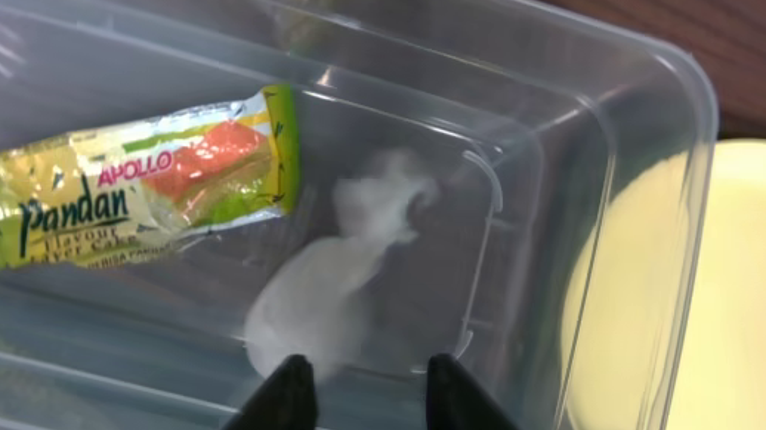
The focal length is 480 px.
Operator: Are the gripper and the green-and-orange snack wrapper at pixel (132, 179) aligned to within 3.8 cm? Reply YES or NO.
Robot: NO
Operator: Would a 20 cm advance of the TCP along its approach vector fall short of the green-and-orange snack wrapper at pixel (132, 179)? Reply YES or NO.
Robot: NO
